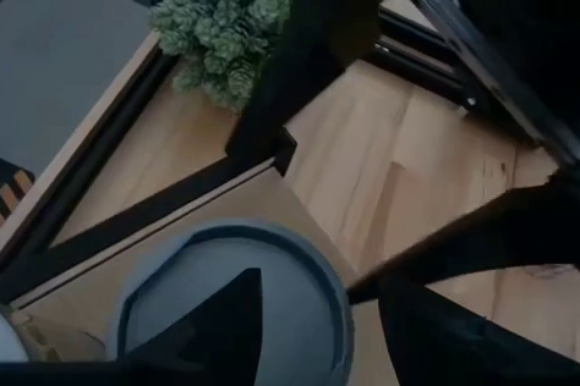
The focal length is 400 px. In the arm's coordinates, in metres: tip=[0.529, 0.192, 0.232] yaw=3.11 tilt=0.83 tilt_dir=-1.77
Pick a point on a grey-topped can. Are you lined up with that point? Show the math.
Grey-topped can: at (300, 320)
Where the gripper would land if it went straight down: (322, 300)
Offset right in the picture ≈ -0.007 m
Offset up in the picture ≈ -0.006 m
Picture right, in the arm's axes = (cos(yaw), sin(yaw)) = (cos(3.11), sin(3.11)) = (-1.000, 0.032)
Picture up, in the arm's axes = (-sin(yaw), cos(yaw)) = (-0.032, -1.000)
Move = offset right × picture right + offset up × picture up = -0.007 × (-1.000, 0.032) + (-0.006) × (-0.032, -1.000) = (0.007, 0.006) m
Target = tip + move = (0.529, 0.192) + (0.007, 0.006) = (0.536, 0.198) m
Length of the move = √(0.007² + 0.006²) = 0.009 m
Lined up (within 0.02 m)? 0.009 < 0.02, so yes
